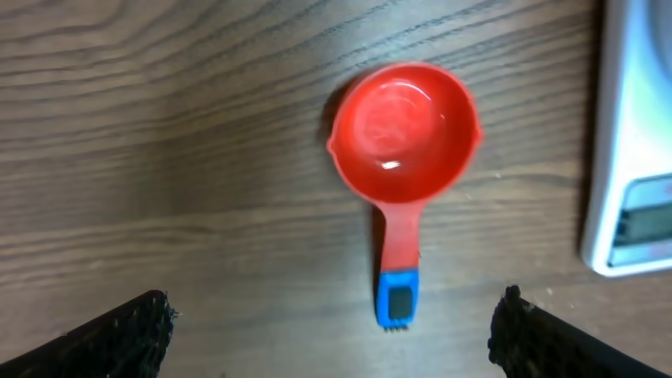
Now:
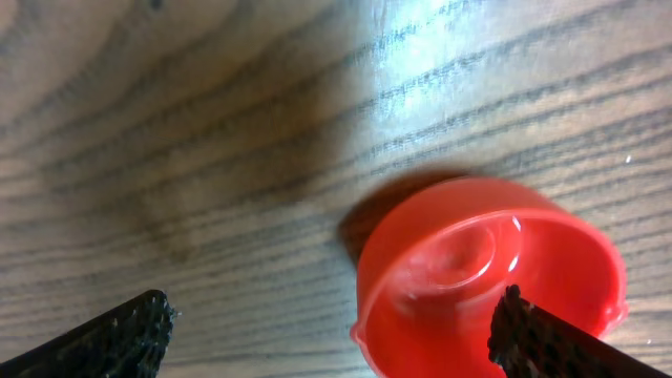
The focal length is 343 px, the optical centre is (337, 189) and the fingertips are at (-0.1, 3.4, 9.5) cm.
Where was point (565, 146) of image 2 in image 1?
[460, 55]
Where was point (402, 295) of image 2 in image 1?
[362, 146]
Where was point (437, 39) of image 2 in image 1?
out of view
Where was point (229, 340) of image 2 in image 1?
[252, 191]
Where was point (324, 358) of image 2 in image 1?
[316, 207]
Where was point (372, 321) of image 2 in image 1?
[338, 139]
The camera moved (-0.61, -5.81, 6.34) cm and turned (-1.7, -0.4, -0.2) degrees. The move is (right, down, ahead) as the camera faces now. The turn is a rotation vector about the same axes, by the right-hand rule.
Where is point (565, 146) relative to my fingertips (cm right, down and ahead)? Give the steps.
In image 1: (460, 55)
Lens distortion: small
Corrected for the turn = (460, 55) rotated by (1.7, 0.4, 0.2) degrees = (465, 43)
Disparity in y = 43 - 146 = -103 px
Pixels from centre = 43 - 189 = -146 px
Depth = (focal length * move down - pixels from centre * move ahead) / disparity = (343 * (-5.81) - (-146) * 6.34) / (-103) = (-1992.83 - (-925.64)) / (-103) = -1067.19 / (-103) = 10.4 cm
Right of the camera = (x - centre x) * depth / focal length = (565 - 337) * 10.4 / 343 = 6.9 cm
Down from the camera = (y - centre y) * depth / focal length = (146 - 189) * 10.4 / 343 = -1.3 cm
From the fingertips = (right, down, depth) - fingertips = (6.9, -1.3, 10.4) - (-0.1, 3.4, 9.5) = (7.0, -4.7, 0.9) cm
Between the fingers? no
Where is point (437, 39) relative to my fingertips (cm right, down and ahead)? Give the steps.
In image 1: out of view, so can't triangulate
Depth by eye: about 9.0 cm
Right of the camera = (x - centre x) * depth / focal length = (437 - 337) * 9.0 / 343 = 2.6 cm
Down from the camera = (y - centre y) * depth / focal length = (39 - 189) * 9.0 / 343 = -3.9 cm
From the fingertips = (right, down, depth) - fingertips = (2.6, -3.9, 9.0) - (-0.1, 3.4, 9.5) = (2.7, -7.3, -0.5) cm
Between the fingers? no
